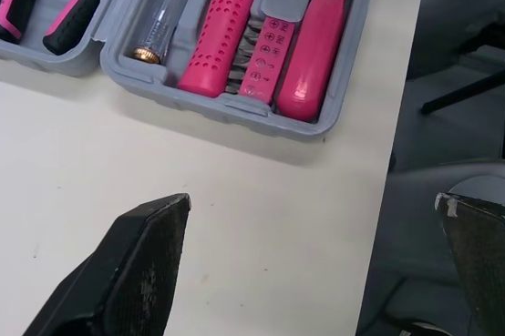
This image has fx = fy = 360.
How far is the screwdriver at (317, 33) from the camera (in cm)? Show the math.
True size: about 2.1 cm
Opposite edges: (301, 28), (339, 41)
Apparent size = sqrt((339 - 301)^2 + (41 - 28)^2) = 40 px
Depth = focal length * true size / apparent size = 360 * 2.1 / 40 = 18.9 cm
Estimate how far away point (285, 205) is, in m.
0.18
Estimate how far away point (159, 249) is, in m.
0.08
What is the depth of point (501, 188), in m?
0.24
